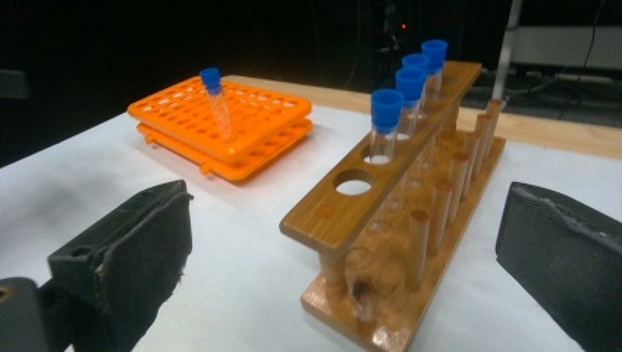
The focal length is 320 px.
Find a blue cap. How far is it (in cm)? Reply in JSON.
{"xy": [388, 99], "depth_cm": 16.7}
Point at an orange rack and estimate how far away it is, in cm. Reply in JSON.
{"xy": [270, 123], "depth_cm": 33.1}
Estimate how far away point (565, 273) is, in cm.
6.9
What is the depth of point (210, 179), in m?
0.351
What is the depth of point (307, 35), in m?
1.547
